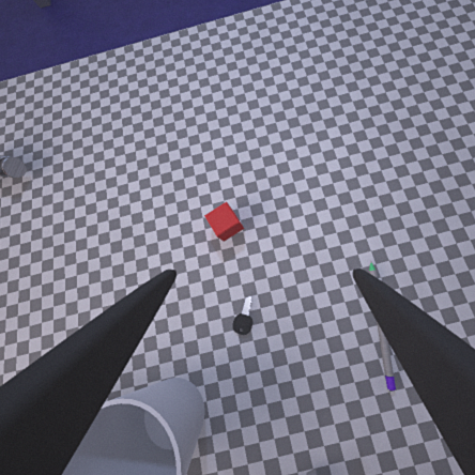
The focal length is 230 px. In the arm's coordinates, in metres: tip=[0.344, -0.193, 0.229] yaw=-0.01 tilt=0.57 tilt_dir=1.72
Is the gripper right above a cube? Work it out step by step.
Cube: pixel (224, 221)
Going straight down, the gripper lands at: (278, 281)
Gap right in the image ≈ -0.055 m
Gap up in the image ≈ 0.059 m
Image right, in the arm's axes = (cos(yaw), sin(yaw)) = (cos(-0.01), sin(-0.01)) = (1.000, -0.010)
Image up, in the arm's axes = (-sin(yaw), cos(yaw)) = (0.010, 1.000)
Move = gap right × image right + gap up × image up = -0.055 × (1.000, -0.010) + 0.059 × (0.010, 1.000) = (-0.054, 0.060) m
Goal = tip + move = (0.344, -0.193) + (-0.054, 0.060) = (0.290, -0.133) m
Distance to move = √((-0.054)² + 0.060²) = 0.081 m
Lined up (within 0.02 m)? 0.081 ≥ 0.02, so no
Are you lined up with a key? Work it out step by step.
Key: pixel (243, 319)
Going straight down, the gripper lands at: (278, 281)
Gap right in the image ≈ -0.037 m
Gap up in the image ≈ -0.038 m
Image right, in the arm's axes = (cos(yaw), sin(yaw)) = (cos(-0.01), sin(-0.01)) = (1.000, -0.010)
Image up, in the arm's axes = (-sin(yaw), cos(yaw)) = (0.010, 1.000)
Move = gap right × image right + gap up × image up = -0.037 × (1.000, -0.010) + (-0.038) × (0.010, 1.000) = (-0.037, -0.038) m
Goal = tip + move = (0.344, -0.193) + (-0.037, -0.038) = (0.307, -0.231) m
Distance to move = √((-0.037)² + (-0.038)²) = 0.053 m
Lined up (within 0.02 m)? 0.053 ≥ 0.02, so no
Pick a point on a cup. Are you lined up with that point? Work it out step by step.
Cup: pixel (132, 461)
Going straight down, the gripper lands at: (278, 281)
Gap right in the image ≈ -0.126 m
Gap up in the image ≈ -0.150 m
Image right, in the arm's axes = (cos(yaw), sin(yaw)) = (cos(-0.01), sin(-0.01)) = (1.000, -0.010)
Image up, in the arm's axes = (-sin(yaw), cos(yaw)) = (0.010, 1.000)
Move = gap right × image right + gap up × image up = -0.126 × (1.000, -0.010) + (-0.150) × (0.010, 1.000) = (-0.128, -0.149) m
Goal = tip + move = (0.344, -0.193) + (-0.128, -0.149) = (0.216, -0.342) m
Distance to move = √((-0.128)² + (-0.149)²) = 0.196 m
Lined up (within 0.02 m)? 0.196 ≥ 0.02, so no
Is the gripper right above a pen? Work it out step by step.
Pen: pixel (384, 348)
Going straight down, the gripper lands at: (278, 281)
Gap right in the image ≈ 0.101 m
Gap up in the image ≈ -0.063 m
Image right, in the arm's axes = (cos(yaw), sin(yaw)) = (cos(-0.01), sin(-0.01)) = (1.000, -0.010)
Image up, in the arm's axes = (-sin(yaw), cos(yaw)) = (0.010, 1.000)
Move = gap right × image right + gap up × image up = 0.101 × (1.000, -0.010) + (-0.063) × (0.010, 1.000) = (0.100, -0.064) m
Goal = tip + move = (0.344, -0.193) + (0.100, -0.064) = (0.444, -0.257) m
Distance to move = √(0.100² + (-0.064)²) = 0.119 m
Lined up (within 0.02 m)? 0.119 ≥ 0.02, so no
